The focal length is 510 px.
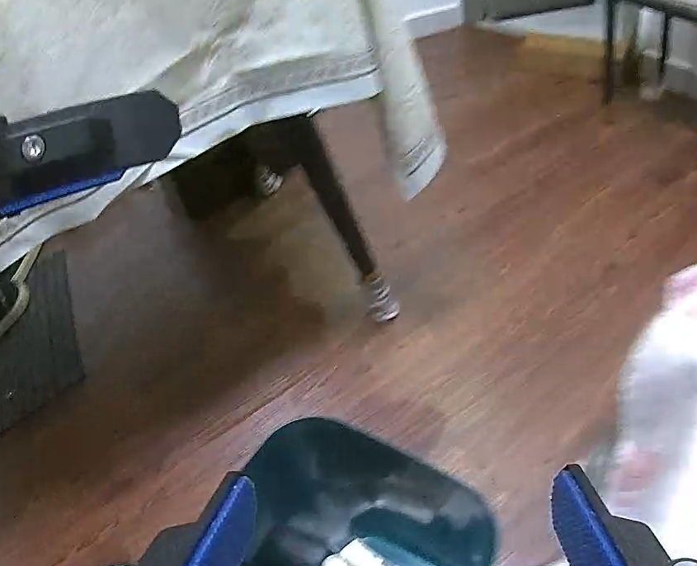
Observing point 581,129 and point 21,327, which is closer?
point 21,327

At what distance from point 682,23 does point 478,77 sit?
749mm

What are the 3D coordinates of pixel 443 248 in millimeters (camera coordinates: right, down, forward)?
(186, -69, 987)

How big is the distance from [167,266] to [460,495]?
93.4 cm

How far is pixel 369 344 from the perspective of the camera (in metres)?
0.849

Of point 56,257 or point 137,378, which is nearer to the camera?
point 137,378

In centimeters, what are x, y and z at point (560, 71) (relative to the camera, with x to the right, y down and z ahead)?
(71.2, -75.9, 154.9)

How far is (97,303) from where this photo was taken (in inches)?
42.86

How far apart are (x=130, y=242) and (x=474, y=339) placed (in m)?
0.908

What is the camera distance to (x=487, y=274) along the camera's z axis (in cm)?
91.6

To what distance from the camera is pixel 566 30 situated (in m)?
1.925

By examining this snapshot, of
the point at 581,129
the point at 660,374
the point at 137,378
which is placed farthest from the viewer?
the point at 581,129

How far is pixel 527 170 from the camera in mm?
1142

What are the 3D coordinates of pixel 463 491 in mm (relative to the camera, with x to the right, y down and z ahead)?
(89, 163, 365)

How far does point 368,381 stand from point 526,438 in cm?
26.5

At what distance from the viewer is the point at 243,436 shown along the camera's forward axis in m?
0.764

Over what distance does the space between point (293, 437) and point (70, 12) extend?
43.0cm

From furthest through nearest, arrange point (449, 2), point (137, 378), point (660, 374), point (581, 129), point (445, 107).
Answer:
point (449, 2) > point (445, 107) > point (581, 129) > point (137, 378) > point (660, 374)

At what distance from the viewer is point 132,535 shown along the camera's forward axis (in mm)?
670

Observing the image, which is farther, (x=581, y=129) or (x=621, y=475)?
(x=581, y=129)

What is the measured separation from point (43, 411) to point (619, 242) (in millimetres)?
1227

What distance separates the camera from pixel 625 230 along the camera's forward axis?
0.936 metres

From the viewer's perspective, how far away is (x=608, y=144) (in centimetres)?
118.2
